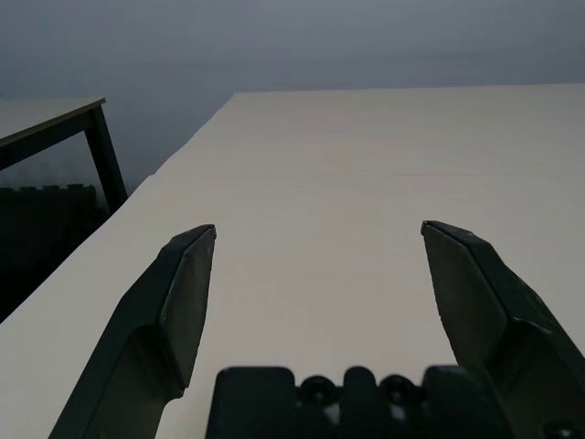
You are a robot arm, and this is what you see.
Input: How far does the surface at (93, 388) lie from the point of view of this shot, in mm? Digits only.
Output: 65
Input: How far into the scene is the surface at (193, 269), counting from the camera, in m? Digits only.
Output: 0.104
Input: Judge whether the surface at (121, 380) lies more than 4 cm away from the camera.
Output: yes
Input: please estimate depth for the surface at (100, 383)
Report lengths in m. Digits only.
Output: 0.065
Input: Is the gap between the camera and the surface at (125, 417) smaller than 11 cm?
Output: yes
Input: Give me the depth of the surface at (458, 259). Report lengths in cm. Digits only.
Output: 10.1
